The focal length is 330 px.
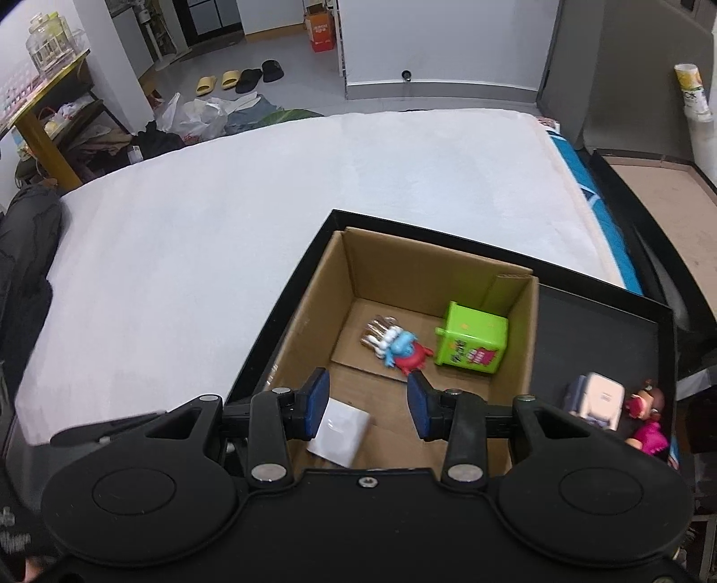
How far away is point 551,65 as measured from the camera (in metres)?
1.084

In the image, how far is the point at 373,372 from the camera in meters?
0.288

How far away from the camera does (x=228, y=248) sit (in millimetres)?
385

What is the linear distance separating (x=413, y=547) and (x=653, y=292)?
20.73 inches

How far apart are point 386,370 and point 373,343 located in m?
0.027

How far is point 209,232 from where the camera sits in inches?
15.79

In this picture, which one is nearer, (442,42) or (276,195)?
(276,195)

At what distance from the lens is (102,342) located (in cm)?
33.6

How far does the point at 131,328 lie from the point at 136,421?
0.242 m

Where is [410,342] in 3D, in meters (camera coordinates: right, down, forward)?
(0.035, 0.038, 0.277)

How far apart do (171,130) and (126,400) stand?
1.230 meters

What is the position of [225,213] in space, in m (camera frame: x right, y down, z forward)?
(-0.194, -0.113, 0.414)

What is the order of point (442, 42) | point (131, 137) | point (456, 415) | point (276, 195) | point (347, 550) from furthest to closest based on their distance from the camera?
point (131, 137) → point (442, 42) → point (276, 195) → point (456, 415) → point (347, 550)

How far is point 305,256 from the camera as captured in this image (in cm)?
33.3

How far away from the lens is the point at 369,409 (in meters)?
0.276

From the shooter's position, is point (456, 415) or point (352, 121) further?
point (352, 121)

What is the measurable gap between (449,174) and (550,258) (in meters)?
0.173

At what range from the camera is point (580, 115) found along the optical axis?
0.967 meters

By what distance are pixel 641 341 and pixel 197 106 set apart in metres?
1.567

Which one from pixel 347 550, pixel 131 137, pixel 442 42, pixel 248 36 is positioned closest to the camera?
pixel 347 550

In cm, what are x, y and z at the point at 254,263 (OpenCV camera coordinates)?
(-13.2, -3.9, 37.0)

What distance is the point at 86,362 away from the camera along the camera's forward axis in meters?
0.323
